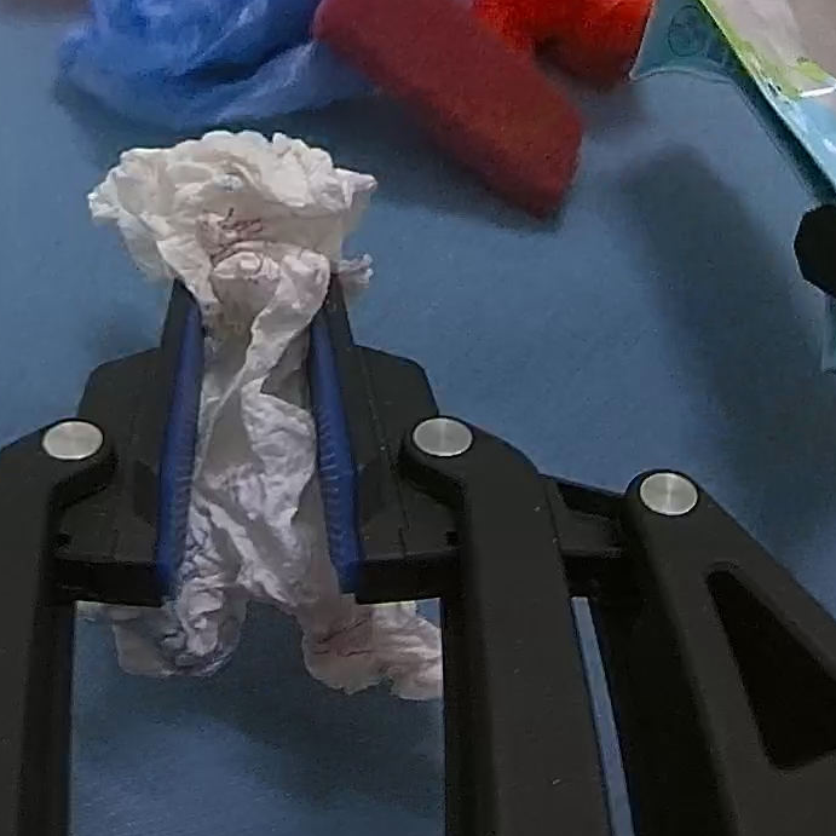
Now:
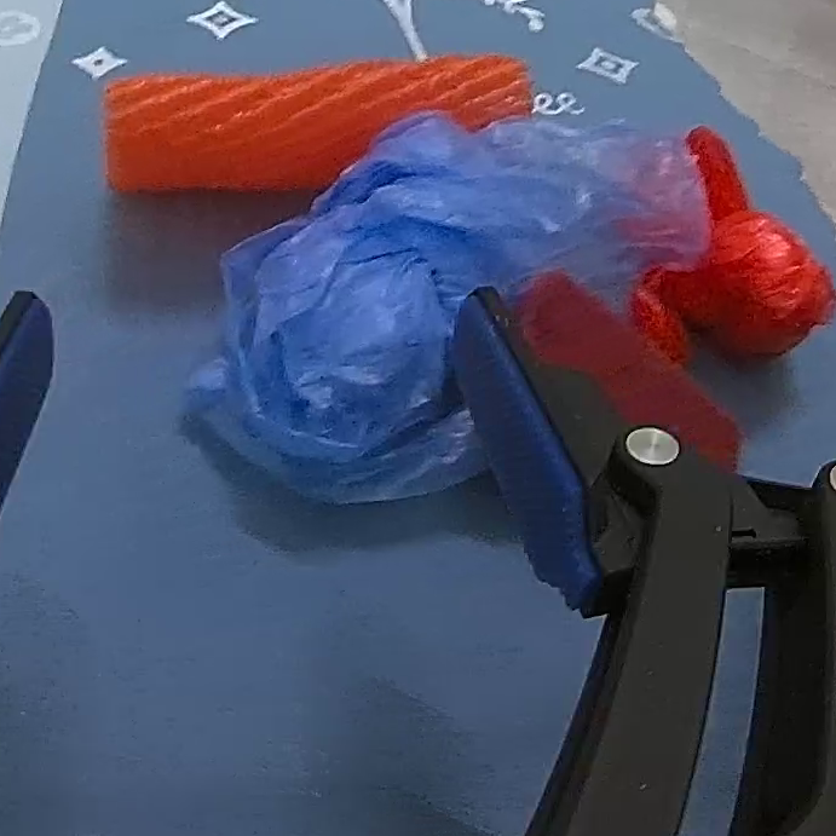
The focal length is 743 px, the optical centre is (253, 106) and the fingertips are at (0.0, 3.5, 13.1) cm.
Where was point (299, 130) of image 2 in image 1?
out of view
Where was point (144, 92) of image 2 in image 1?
out of view
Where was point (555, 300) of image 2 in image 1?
out of view
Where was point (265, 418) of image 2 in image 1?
[113, 41]
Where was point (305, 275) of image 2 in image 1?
out of view
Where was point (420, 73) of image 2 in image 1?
out of view
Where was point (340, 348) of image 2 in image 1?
out of view
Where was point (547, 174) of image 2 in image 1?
out of view
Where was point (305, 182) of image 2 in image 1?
out of view
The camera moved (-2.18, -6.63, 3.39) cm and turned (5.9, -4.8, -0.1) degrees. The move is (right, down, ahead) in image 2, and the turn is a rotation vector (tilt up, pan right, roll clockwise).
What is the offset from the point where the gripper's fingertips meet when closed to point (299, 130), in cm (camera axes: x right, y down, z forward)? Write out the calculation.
Match in image 1: out of view, so can't triangulate
Depth by eye ≈ 20.5 cm
Right of the camera = (x - centre x) · depth / focal length = (299 - 253) · 20.5 / 743 = 1.3 cm
Down from the camera = (y - centre y) · depth / focal length = (130 - 106) · 20.5 / 743 = 0.7 cm
Offset = (right, down, depth) - fingertips = (1.3, 0.7, 20.5) - (0.0, 3.5, 13.1) = (1.3, -2.8, 7.4) cm
Between the fingers? no
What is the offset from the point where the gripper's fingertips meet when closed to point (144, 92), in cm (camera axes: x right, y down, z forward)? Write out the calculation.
Match in image 1: out of view, so can't triangulate
Depth by eye ≈ 19.9 cm
Right of the camera = (x - centre x) · depth / focal length = (144 - 253) · 19.9 / 743 = -2.9 cm
Down from the camera = (y - centre y) · depth / focal length = (92 - 106) · 19.9 / 743 = -0.4 cm
Offset = (right, down, depth) - fingertips = (-2.9, -0.4, 19.9) - (0.0, 3.5, 13.1) = (-2.9, -3.9, 6.8) cm
Between the fingers? no
